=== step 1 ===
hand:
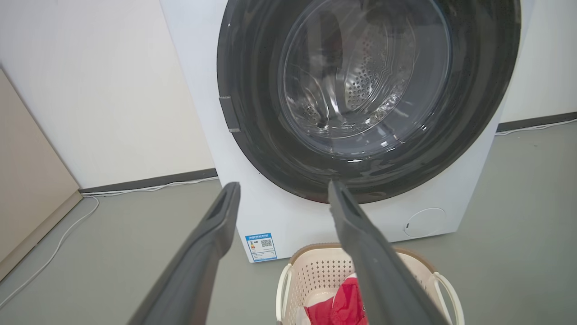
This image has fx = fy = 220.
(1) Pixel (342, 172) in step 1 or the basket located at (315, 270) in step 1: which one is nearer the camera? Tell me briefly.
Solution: Closer: pixel (342, 172) in step 1
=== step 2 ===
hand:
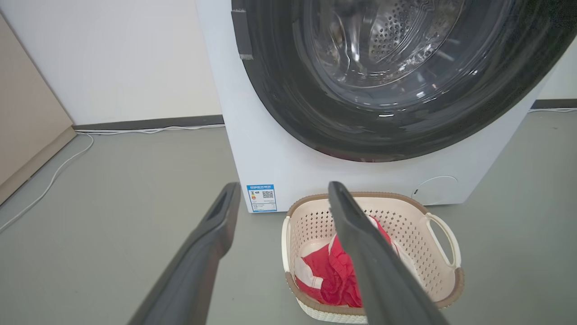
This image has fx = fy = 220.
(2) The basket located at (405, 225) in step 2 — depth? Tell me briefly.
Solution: 0.494 m from the camera.
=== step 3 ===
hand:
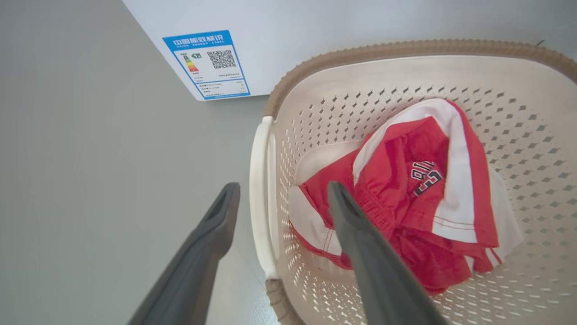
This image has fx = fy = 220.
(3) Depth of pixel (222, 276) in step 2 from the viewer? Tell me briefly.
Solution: About 0.515 m from the camera.
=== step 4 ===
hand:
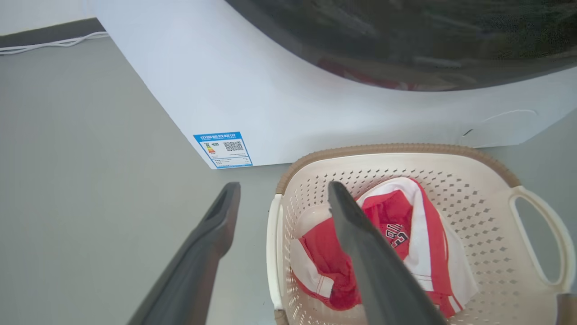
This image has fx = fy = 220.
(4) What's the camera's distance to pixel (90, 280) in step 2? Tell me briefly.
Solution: I'd estimate 0.521 m.
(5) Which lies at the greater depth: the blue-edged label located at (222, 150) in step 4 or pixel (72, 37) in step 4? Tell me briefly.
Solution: It's pixel (72, 37) in step 4.
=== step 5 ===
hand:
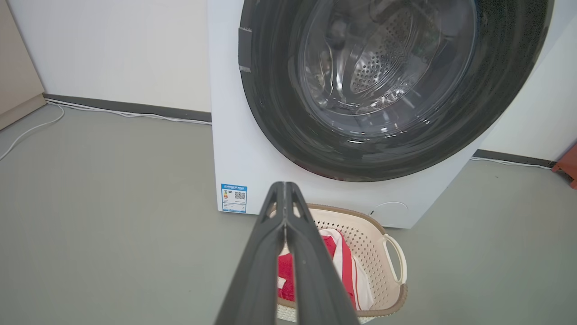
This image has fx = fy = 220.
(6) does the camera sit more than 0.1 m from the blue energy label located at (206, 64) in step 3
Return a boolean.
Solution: True
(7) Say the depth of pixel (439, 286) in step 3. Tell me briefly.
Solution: About 0.208 m from the camera.
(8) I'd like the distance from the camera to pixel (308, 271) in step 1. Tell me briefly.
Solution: That's 0.531 m.
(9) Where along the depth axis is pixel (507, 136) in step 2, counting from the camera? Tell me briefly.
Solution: Roughly 0.456 m.
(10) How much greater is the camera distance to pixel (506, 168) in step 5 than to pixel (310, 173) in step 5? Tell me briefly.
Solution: by 0.646 m
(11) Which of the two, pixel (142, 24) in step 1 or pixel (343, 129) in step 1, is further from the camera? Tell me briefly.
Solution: Pixel (142, 24) in step 1 is more distant.
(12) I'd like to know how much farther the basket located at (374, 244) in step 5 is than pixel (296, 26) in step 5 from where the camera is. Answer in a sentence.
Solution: The basket located at (374, 244) in step 5 sits 0.167 m further back.
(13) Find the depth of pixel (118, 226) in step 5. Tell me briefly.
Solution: 0.577 m or so.
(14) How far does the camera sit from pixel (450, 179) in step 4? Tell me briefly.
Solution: Somewhere near 0.307 m.
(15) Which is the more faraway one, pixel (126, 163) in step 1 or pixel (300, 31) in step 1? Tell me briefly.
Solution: Pixel (126, 163) in step 1 lies farther out.
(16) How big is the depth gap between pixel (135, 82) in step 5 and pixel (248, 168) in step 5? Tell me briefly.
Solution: Estimated 0.452 m.
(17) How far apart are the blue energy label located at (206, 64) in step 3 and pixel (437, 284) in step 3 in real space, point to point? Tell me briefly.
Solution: Roughly 0.345 m in a straight line.
